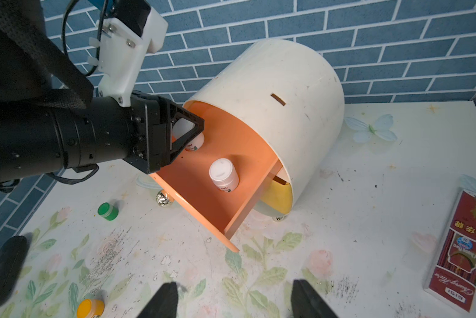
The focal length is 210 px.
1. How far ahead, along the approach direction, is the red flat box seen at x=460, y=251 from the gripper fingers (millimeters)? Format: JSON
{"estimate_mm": 184}
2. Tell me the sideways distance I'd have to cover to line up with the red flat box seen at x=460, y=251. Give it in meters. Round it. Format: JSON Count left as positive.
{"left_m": -0.37}
